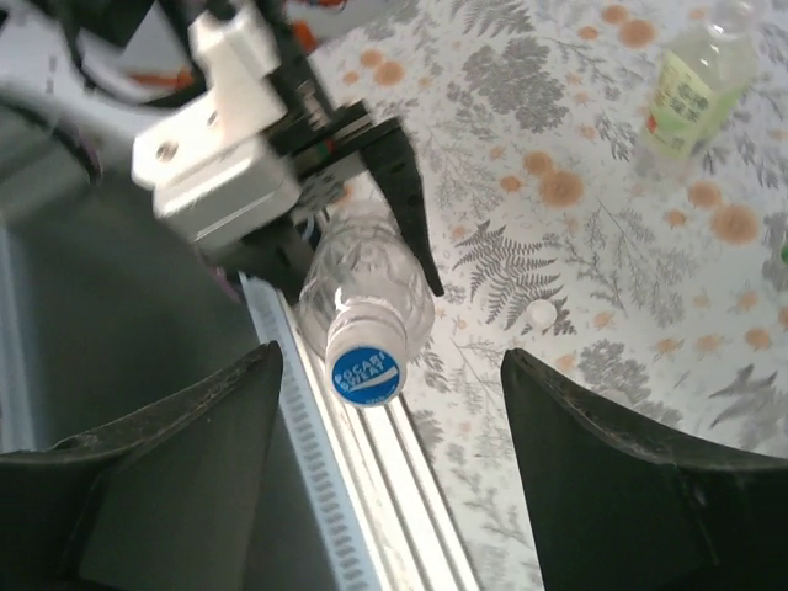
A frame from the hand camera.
Query: Which side of the white bottle cap located at (539, 313) needs a block so the pale yellow-green bottle located at (709, 62) can't slide sideways into it, right or left, from the camera's view?
Result: right
Query: Turn the photo upside down with a half-turn. Is the white bottle cap located at (539, 313) then to the left or right of the pale yellow-green bottle located at (709, 62)?
Result: right
